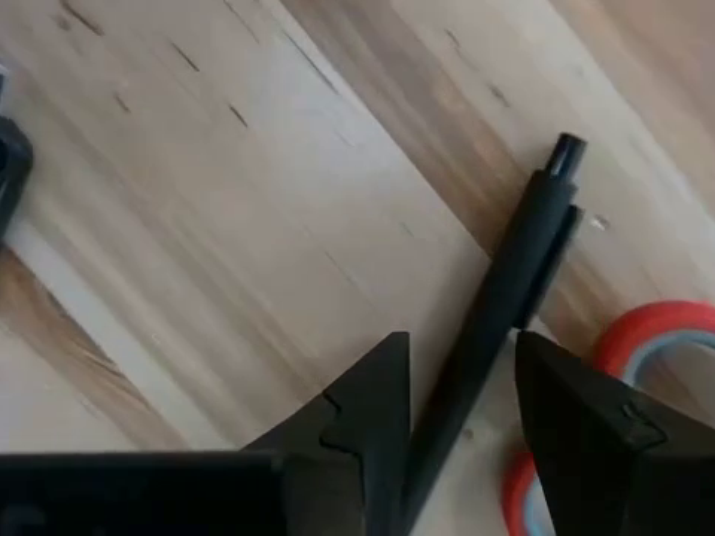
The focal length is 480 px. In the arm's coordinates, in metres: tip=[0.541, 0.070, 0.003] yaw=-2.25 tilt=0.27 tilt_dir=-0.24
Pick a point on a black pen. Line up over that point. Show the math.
Black pen: at (496, 335)
Going straight down, the gripper lands at: (470, 351)
Error right in the image: about 0.005 m
Error up in the image: about 0.004 m
Image right, in the arm's axes = (cos(yaw), sin(yaw)) = (cos(-2.25), sin(-2.25)) = (-0.628, -0.778)
Image up, in the arm's axes = (-sin(yaw), cos(yaw)) = (0.778, -0.628)
Move = error right * image right + error up * image up = 0.005 * (-0.628, -0.778) + 0.004 * (0.778, -0.628) = (0.000, -0.006) m
Goal = tip + move = (0.541, 0.070) + (0.000, -0.006) = (0.541, 0.064) m
Length of the move = sqrt(0.000^2 + (-0.006)^2) = 0.006 m
Lined up before the move (within 0.02 m)? 0.006 < 0.02, so yes
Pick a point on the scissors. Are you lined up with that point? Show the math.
Scissors: at (712, 346)
Going straight down, the gripper lands at: (470, 351)
Error right in the image: about 0.052 m
Error up in the image: about 0.003 m
Image right, in the arm's axes = (cos(yaw), sin(yaw)) = (cos(-2.25), sin(-2.25)) = (-0.628, -0.778)
Image up, in the arm's axes = (-sin(yaw), cos(yaw)) = (0.778, -0.628)
Move = error right * image right + error up * image up = 0.052 * (-0.628, -0.778) + 0.003 * (0.778, -0.628) = (-0.030, -0.042) m
Goal = tip + move = (0.541, 0.070) + (-0.030, -0.042) = (0.511, 0.028) m
Length of the move = sqrt((-0.030)^2 + (-0.042)^2) = 0.052 m
Lined up (within 0.02 m)? 0.052 >= 0.02, so no
